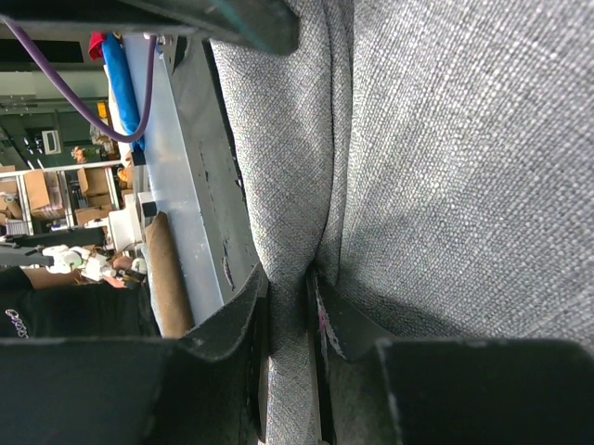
Note to self: check how much farther the spot at pixel (x=202, y=295) is from the camera than the spot at pixel (x=506, y=36).
1) 13.6 inches
2) 25.3 inches
3) 47.0 inches
4) 7.4 inches
Answer:
1
Quick one: depth of the spot at pixel (x=493, y=222)?
1) 8.7 inches
2) 3.1 inches
3) 5.2 inches
Answer:
2
Would you say the spot at pixel (x=330, y=262) is behind the spot at pixel (x=74, y=170), depth-wise, from the camera's view?
1) Yes
2) No
Answer:
2
Please report the distance between the lens and the spot at pixel (x=208, y=93).
1) 10.2 inches
2) 19.5 inches
Answer:
1
How far from the spot at pixel (x=202, y=295) is the spot at pixel (x=255, y=113)?
1) 24.4 inches
2) 13.1 inches
Answer:
2
